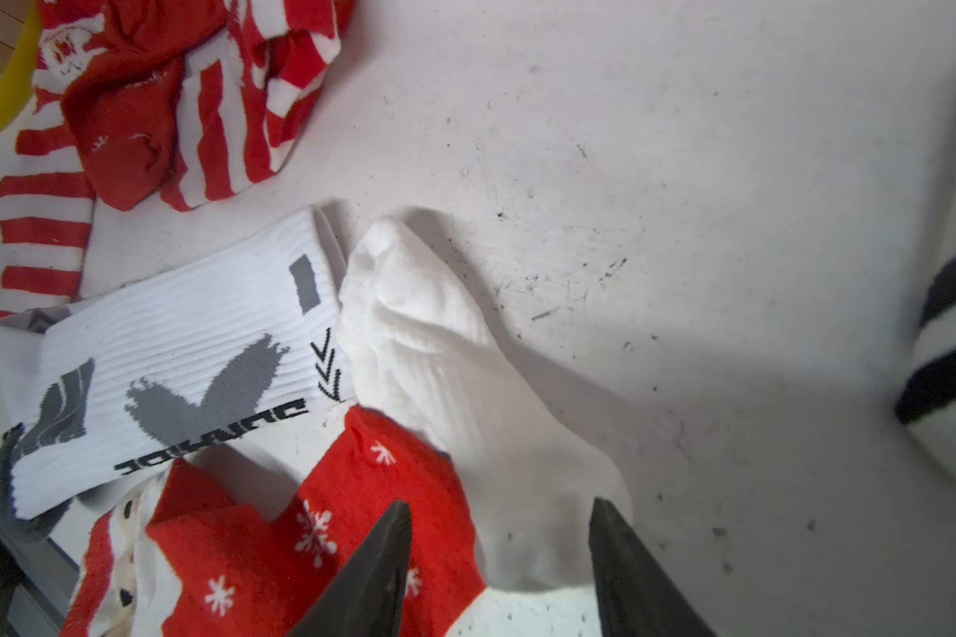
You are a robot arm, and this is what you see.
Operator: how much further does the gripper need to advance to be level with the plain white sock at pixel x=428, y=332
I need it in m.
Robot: 0.052 m
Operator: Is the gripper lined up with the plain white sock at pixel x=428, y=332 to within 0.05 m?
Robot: yes
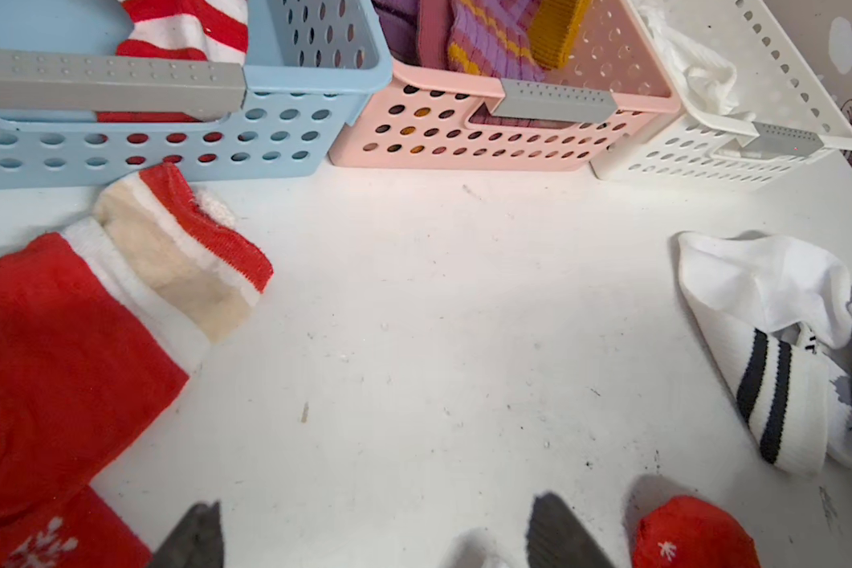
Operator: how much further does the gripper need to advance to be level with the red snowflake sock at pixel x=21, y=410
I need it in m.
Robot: 0.070 m
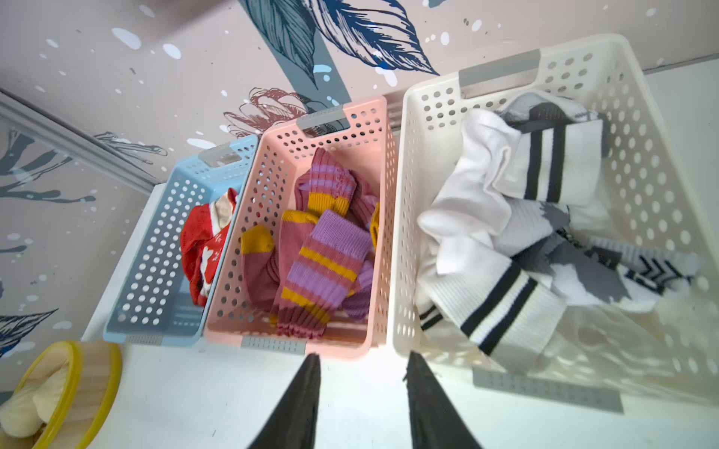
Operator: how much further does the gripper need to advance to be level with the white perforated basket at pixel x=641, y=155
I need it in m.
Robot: 0.142 m
